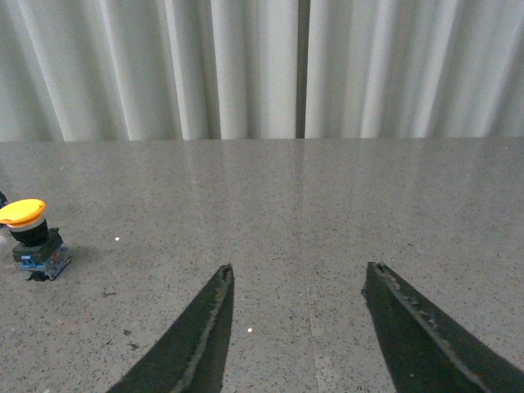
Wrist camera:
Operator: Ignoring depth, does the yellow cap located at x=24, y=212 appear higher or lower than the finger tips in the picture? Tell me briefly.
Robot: The yellow cap located at x=24, y=212 is higher in the picture.
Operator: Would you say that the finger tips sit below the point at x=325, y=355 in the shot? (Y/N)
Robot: N.
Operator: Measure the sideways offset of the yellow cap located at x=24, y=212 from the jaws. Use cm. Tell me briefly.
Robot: That's 22.6 cm left.
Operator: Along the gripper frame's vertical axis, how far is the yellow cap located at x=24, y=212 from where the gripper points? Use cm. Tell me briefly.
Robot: It's 8.8 cm down.
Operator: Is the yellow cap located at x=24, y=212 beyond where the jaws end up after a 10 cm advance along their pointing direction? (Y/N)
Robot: Y.
